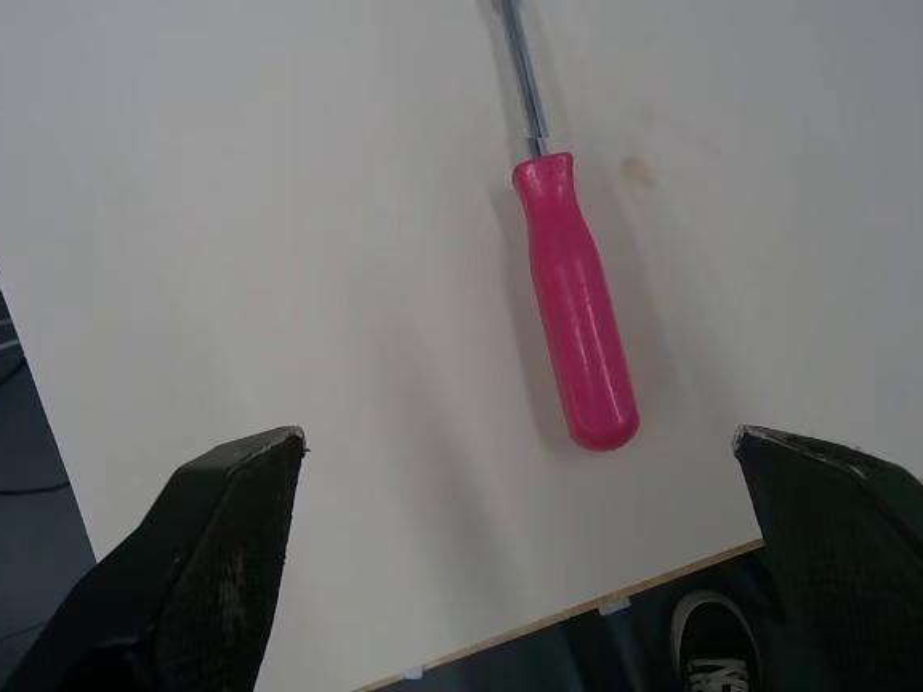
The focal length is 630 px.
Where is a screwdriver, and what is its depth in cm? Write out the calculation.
Position in the image: (580, 327)
Opposite edges: (528, 232), (584, 218)
Size in the image = √((584 - 528)² + (232 - 218)²) = 58 px
Physical size ≈ 1.6 cm
Depth = focal length × physical size / size in the image = 630 × 1.6 / 58 = 17.4 cm
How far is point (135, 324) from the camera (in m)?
0.204
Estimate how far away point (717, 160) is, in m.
0.188
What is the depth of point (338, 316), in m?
0.196
